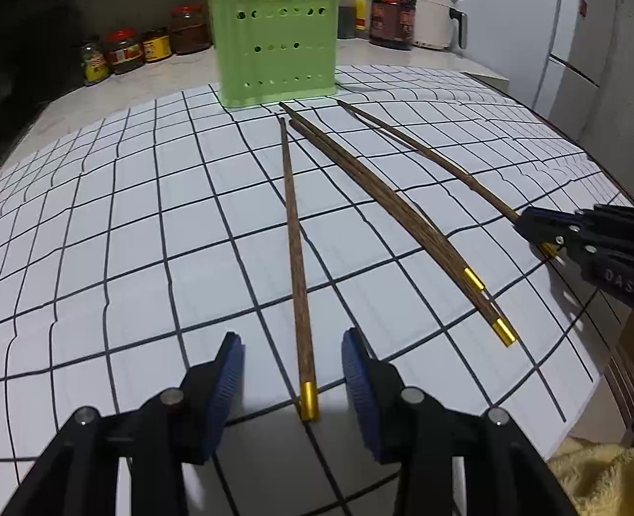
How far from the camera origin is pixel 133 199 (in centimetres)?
18.8

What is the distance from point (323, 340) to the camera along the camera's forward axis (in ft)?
0.432

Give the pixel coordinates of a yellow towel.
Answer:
(617, 490)

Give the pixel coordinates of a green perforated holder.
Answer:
[275,55]

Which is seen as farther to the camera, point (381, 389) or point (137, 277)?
point (137, 277)

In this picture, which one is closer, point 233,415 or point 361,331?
point 233,415

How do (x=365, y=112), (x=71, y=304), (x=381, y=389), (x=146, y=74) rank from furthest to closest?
(x=146, y=74), (x=365, y=112), (x=71, y=304), (x=381, y=389)

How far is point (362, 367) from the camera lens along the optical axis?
95 millimetres

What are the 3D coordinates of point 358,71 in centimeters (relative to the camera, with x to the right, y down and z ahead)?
(7.3, -30.1, 41.4)

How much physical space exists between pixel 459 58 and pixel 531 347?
0.894m

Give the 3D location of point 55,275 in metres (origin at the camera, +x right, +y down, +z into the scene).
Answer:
(-0.171, 0.010, 0.140)

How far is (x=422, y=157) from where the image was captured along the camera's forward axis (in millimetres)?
236

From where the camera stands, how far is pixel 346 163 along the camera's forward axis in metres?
0.216

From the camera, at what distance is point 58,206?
183 millimetres

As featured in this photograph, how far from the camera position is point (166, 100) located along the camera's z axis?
328 mm

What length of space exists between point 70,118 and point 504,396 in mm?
654

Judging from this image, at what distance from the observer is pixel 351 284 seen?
15.1 centimetres

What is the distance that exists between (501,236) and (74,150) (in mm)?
436

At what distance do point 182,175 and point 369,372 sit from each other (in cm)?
19.5
